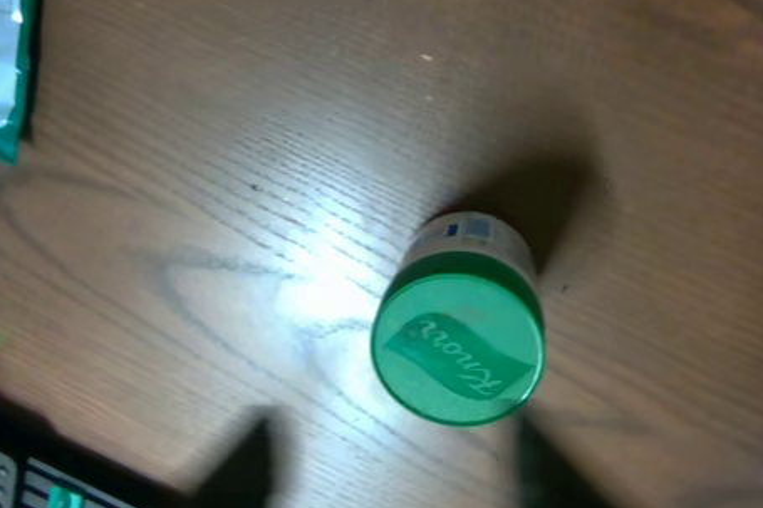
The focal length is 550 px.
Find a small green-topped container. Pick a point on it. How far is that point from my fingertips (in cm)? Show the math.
Where the fingertips would meet: at (383, 450), depth ≈ 9.5 cm
Small green-topped container: at (458, 336), depth ≈ 20.0 cm
Ahead = object depth - fingertip depth = 20.0 - 9.5 = 10.5 cm
Right of the fingertips ≈ 2.7 cm
Down from the fingertips ≈ -0.3 cm
Straight-line distance = √(ahead² + right² + down²) = √(10.5² + 2.7² + (-0.3)²) = 10.8 cm
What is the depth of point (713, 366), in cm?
27.1
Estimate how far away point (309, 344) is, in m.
0.315
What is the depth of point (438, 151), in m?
0.263
